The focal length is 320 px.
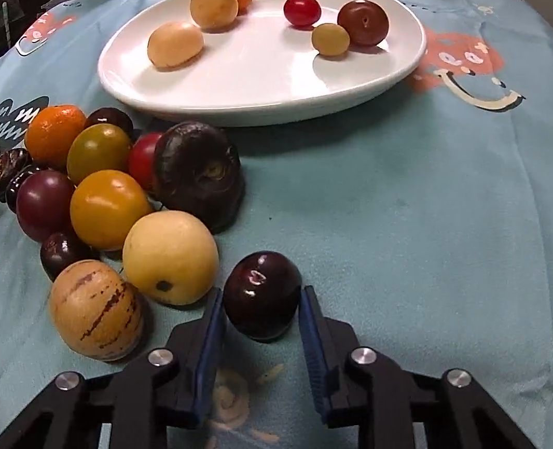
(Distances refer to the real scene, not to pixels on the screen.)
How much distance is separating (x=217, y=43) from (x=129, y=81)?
8.3 centimetres

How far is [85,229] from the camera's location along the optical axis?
0.126 m

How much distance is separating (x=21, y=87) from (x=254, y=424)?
1.373ft

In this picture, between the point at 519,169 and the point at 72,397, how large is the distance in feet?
0.761

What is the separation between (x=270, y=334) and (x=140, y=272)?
5.3 cm

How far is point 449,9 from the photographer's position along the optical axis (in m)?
0.278

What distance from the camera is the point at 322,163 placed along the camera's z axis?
0.545 feet

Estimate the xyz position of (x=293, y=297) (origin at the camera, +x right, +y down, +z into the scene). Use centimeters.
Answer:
(0.6, 2.6, 11.2)

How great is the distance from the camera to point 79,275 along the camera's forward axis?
0.100m

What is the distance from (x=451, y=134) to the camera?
171mm

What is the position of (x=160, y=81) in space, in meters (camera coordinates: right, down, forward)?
(-0.087, -0.108, 0.212)

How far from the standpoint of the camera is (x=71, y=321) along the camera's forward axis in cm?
9.1

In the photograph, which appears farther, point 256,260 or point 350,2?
point 350,2

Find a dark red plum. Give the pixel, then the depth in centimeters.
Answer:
[362, 22], 19.3 centimeters

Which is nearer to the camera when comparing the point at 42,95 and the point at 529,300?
the point at 529,300

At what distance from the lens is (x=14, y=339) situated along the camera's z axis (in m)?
0.117

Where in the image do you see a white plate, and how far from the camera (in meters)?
(267, 85), 0.197 meters

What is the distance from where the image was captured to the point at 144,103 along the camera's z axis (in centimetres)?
15.3

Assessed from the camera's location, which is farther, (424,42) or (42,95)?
(42,95)
